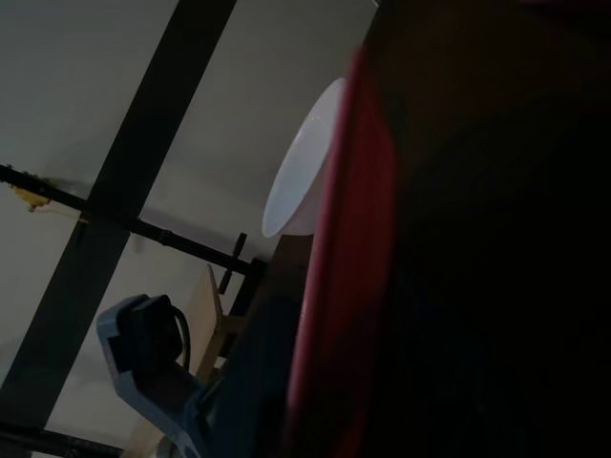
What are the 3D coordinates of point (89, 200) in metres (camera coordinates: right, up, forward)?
(-0.648, 0.069, 1.151)

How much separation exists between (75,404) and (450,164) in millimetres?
1424

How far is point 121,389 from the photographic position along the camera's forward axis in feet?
0.610

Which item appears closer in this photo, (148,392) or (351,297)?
(351,297)

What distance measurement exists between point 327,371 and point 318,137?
0.314m

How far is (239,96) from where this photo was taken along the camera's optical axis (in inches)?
48.26

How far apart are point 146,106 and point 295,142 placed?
945mm

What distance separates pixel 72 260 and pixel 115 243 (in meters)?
0.135

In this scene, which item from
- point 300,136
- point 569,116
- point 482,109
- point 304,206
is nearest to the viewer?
point 569,116

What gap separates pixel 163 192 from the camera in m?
1.218

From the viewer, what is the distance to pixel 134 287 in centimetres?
120.2

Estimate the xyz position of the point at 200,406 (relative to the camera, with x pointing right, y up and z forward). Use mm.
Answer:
(-53, -92, 193)

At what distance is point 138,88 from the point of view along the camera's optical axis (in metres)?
1.153

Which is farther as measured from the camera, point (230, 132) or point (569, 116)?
point (230, 132)

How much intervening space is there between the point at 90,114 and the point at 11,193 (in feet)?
1.034

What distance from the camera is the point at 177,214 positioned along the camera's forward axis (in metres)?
1.231

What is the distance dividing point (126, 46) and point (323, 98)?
1027 mm

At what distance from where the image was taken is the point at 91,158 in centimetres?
115.1

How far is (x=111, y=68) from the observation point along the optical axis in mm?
1133

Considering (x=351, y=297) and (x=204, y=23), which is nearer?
(x=351, y=297)

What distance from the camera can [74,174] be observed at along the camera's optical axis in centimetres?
114.9

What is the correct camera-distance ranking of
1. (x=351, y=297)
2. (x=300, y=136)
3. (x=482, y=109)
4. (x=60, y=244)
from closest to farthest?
(x=351, y=297) < (x=482, y=109) < (x=300, y=136) < (x=60, y=244)

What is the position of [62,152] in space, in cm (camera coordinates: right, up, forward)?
(-72.1, 21.3, 113.8)
